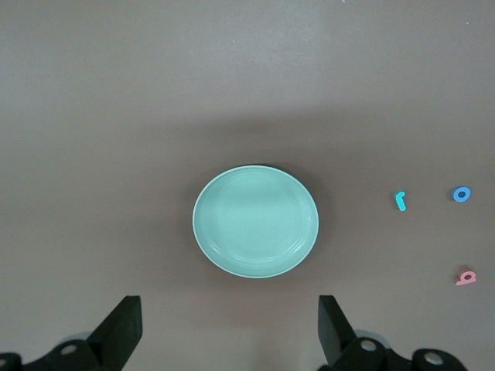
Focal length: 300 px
[INFO] end effector approach distance the green plate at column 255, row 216: 32.7 centimetres.
[INFO] the green plate L/R of the jaws: Right.
